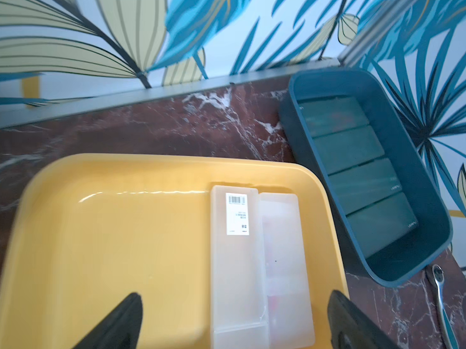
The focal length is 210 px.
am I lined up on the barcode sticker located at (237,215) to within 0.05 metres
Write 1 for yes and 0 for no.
0

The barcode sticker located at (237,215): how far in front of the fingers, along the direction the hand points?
180 millimetres

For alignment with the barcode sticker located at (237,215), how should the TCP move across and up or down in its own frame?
5 millimetres to the right and 86 millimetres down

